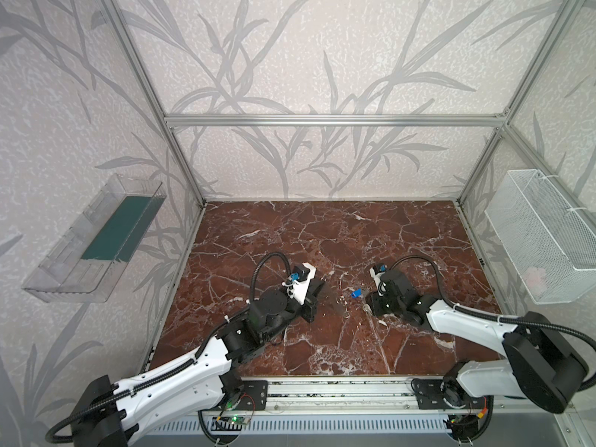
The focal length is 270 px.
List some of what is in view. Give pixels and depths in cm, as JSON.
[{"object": "green felt pad", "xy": [127, 225], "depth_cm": 65.8}, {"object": "white wire mesh basket", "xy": [563, 265], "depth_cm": 62.0}, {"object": "small circuit board", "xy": [233, 419], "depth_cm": 72.0}, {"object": "aluminium base rail", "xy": [384, 394], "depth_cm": 77.0}, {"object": "pink object in basket", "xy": [534, 275], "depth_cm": 75.6}]
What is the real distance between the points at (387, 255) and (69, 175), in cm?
96.8
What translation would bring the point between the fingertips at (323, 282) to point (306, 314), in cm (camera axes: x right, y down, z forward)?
-4.1, 6.2, -7.6
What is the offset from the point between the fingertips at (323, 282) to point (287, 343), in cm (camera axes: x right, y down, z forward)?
-11.0, 21.2, 11.2
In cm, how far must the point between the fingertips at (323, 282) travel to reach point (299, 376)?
30.0
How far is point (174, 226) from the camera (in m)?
1.084
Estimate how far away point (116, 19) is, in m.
0.725
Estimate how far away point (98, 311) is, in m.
0.714
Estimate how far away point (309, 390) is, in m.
0.772
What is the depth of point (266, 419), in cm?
72.1
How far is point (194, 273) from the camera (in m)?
1.004
